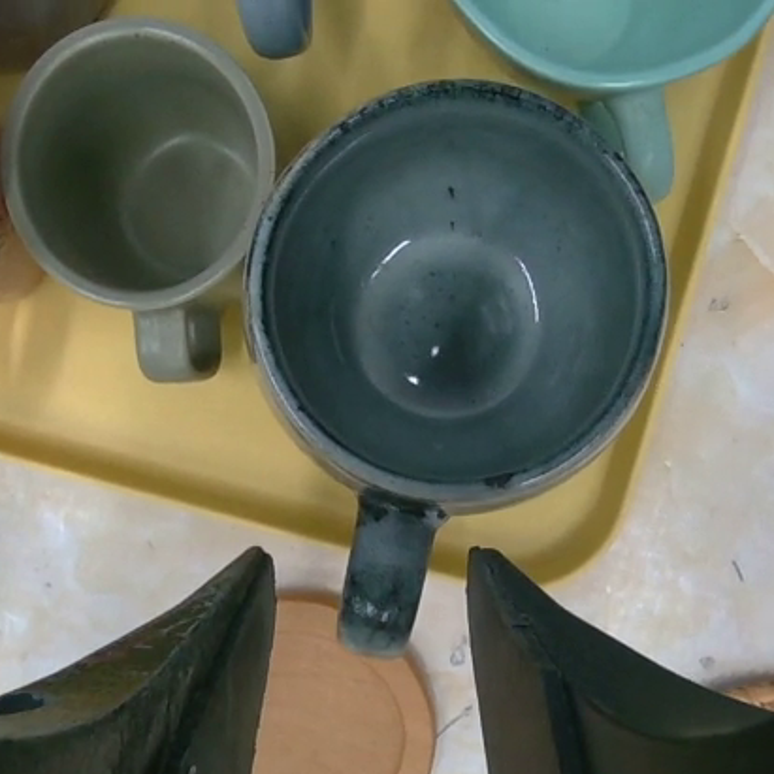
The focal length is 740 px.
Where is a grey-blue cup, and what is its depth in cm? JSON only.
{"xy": [458, 262], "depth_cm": 17.6}
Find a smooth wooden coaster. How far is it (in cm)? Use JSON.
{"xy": [345, 742], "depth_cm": 23.6}
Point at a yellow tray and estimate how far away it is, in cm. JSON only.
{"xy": [36, 381], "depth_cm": 23.2}
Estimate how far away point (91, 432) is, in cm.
23.3
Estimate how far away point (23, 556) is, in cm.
24.1
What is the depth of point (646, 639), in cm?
23.4
